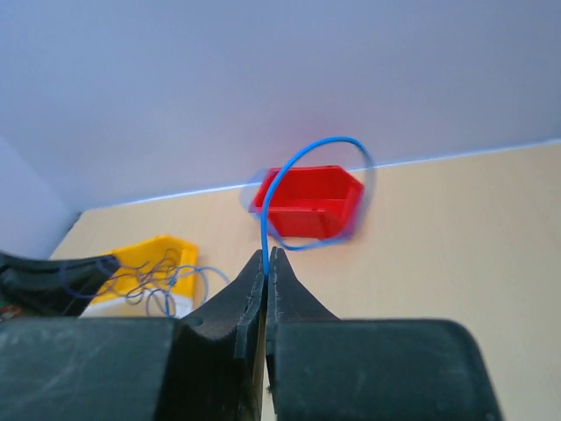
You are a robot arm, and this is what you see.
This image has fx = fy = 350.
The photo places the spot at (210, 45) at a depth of 23 in.
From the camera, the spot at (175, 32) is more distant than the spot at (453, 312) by 5 in.
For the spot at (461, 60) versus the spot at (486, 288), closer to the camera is the spot at (486, 288).
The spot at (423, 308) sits 18 in from the camera.
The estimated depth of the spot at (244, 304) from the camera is 3 in.
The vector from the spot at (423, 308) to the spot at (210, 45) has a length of 21 in.
